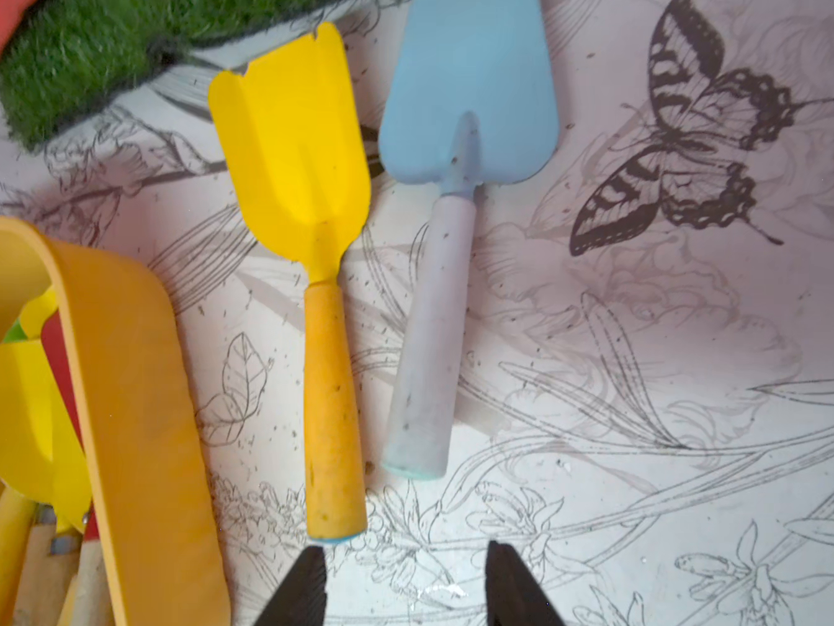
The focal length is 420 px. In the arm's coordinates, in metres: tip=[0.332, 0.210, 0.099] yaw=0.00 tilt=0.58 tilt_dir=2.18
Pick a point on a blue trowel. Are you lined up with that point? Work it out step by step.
Blue trowel: at (468, 95)
Spot straight below the gripper: (482, 461)
Gap right in the image ≈ -0.004 m
Gap up in the image ≈ 0.139 m
Image right, in the arm's axes = (cos(yaw), sin(yaw)) = (cos(0.00), sin(0.00)) = (1.000, 0.000)
Image up, in the arm's axes = (-sin(yaw), cos(yaw)) = (0.000, 1.000)
Move = gap right × image right + gap up × image up = -0.004 × (1.000, 0.000) + 0.139 × (0.000, 1.000) = (-0.004, 0.139) m
Goal = tip + move = (0.332, 0.210) + (-0.004, 0.139) = (0.328, 0.349) m
Distance to move = √((-0.004)² + 0.139²) = 0.139 m
Lined up (within 0.02 m)? 0.139 ≥ 0.02, so no
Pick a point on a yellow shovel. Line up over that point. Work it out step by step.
Yellow shovel: at (298, 153)
Spot straight below the gripper: (482, 461)
Gap right in the image ≈ -0.085 m
Gap up in the image ≈ 0.129 m
Image right, in the arm's axes = (cos(yaw), sin(yaw)) = (cos(0.00), sin(0.00)) = (1.000, 0.000)
Image up, in the arm's axes = (-sin(yaw), cos(yaw)) = (0.000, 1.000)
Move = gap right × image right + gap up × image up = -0.085 × (1.000, 0.000) + 0.129 × (0.000, 1.000) = (-0.085, 0.129) m
Goal = tip + move = (0.332, 0.210) + (-0.085, 0.129) = (0.247, 0.339) m
Distance to move = √((-0.085)² + 0.129²) = 0.154 m
Lined up before moving (within 0.02 m)? 0.154 ≥ 0.02, so no
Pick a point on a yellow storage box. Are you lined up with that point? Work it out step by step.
Yellow storage box: at (130, 366)
Spot straight below the gripper: (482, 461)
Gap right in the image ≈ -0.157 m
Gap up in the image ≈ 0.035 m
Image right, in the arm's axes = (cos(yaw), sin(yaw)) = (cos(0.00), sin(0.00)) = (1.000, 0.000)
Image up, in the arm's axes = (-sin(yaw), cos(yaw)) = (0.000, 1.000)
Move = gap right × image right + gap up × image up = -0.157 × (1.000, 0.000) + 0.035 × (0.000, 1.000) = (-0.157, 0.035) m
Goal = tip + move = (0.332, 0.210) + (-0.157, 0.035) = (0.175, 0.245) m
Distance to move = √((-0.157)² + 0.035²) = 0.161 m
Lined up (within 0.02 m)? 0.161 ≥ 0.02, so no
